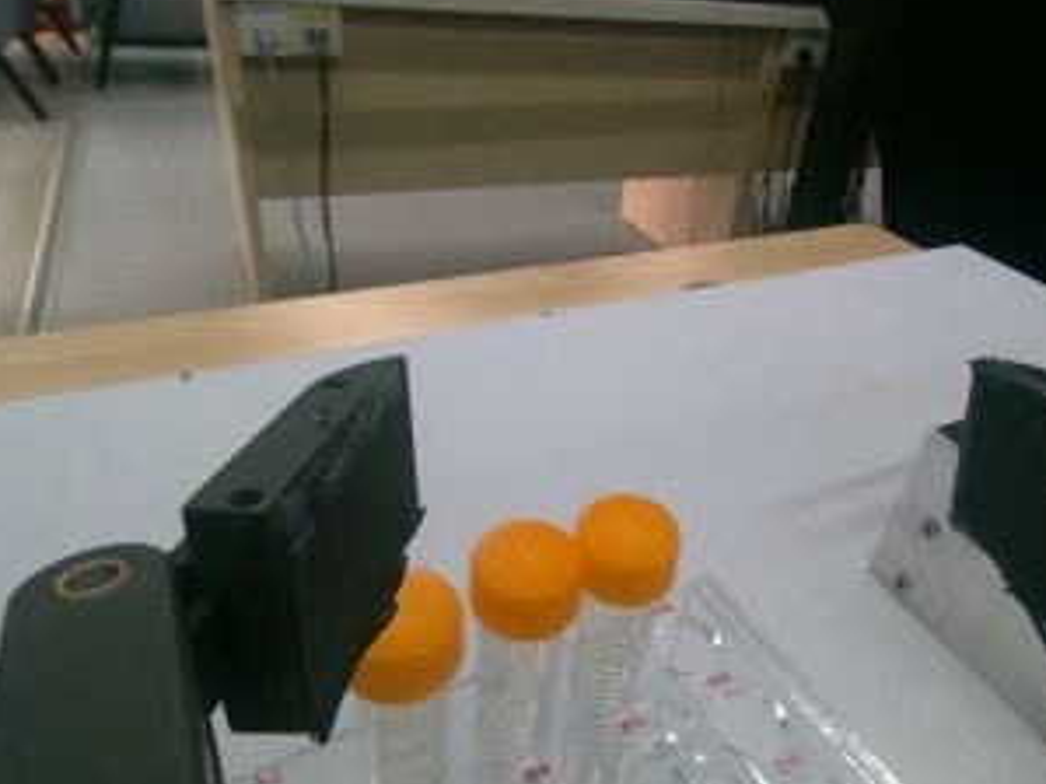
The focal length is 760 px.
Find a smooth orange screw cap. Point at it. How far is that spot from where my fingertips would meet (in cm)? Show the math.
Where the fingertips would meet: pixel (677, 435), depth ≈ 11.2 cm
Smooth orange screw cap: pixel (627, 523), depth ≈ 14.7 cm
Forward = object depth - fingertip depth = 14.7 - 11.2 = 3.5 cm
Right of the fingertips ≈ -0.6 cm
Down from the fingertips ≈ 1.9 cm
Distance = √(forward² + right² + down²) = √(3.5² + (-0.6)² + 1.9²) = 4.0 cm
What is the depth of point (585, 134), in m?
1.648
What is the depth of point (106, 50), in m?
3.164
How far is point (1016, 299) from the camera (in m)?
0.567
